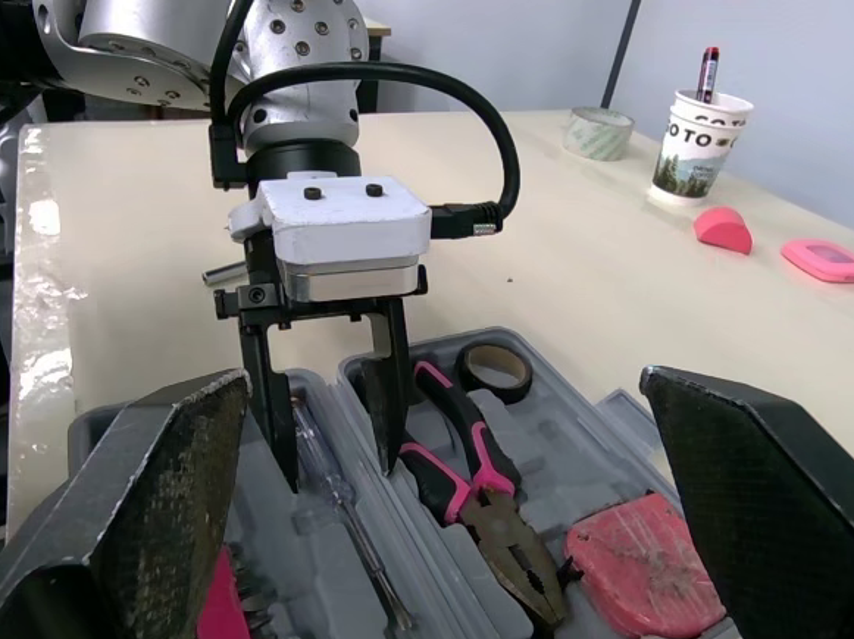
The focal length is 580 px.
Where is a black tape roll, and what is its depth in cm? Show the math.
Location: (487, 366)
Edges: (457, 358), (531, 383)
Apparent span = √((531 - 457)² + (383 - 358)²) = 78 px
Physical span ≈ 4.3 cm
Depth = focal length × physical span / apparent span = 580 × 4.3 / 78 = 32.0 cm
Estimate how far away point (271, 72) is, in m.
0.20
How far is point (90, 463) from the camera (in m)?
0.06
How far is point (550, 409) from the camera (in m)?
0.30
